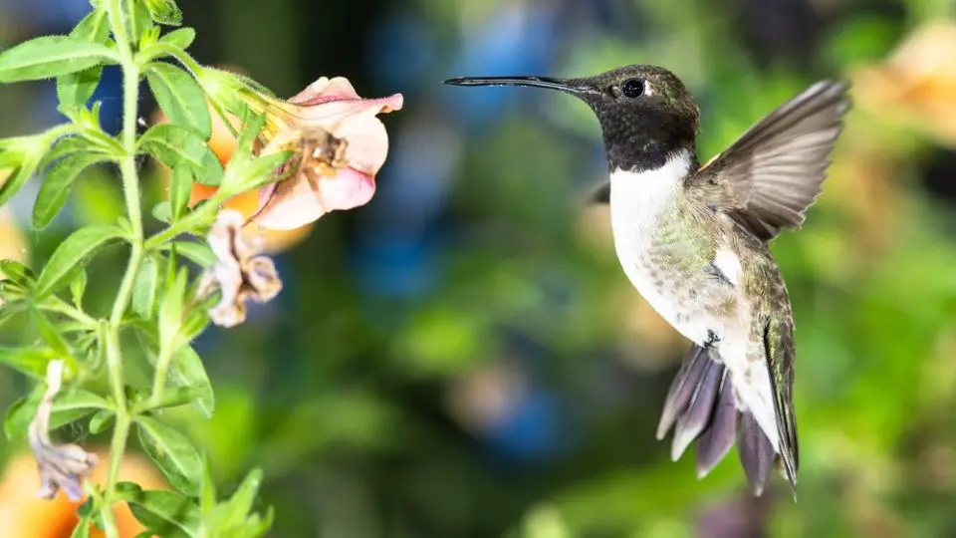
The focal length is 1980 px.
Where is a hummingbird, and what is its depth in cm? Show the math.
Position in the image: (711, 250)
Endpoints: (669, 71), (762, 492)
Span in the image = √((762 − 669)² + (492 − 71)²) = 431 px
Physical span ≈ 7.3 cm
Depth = focal length × physical span ÷ span in the image = 1980 × 7.3 ÷ 431 = 33.5 cm
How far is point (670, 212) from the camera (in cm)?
33.3
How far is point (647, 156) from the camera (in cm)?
32.7
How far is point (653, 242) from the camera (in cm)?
32.5
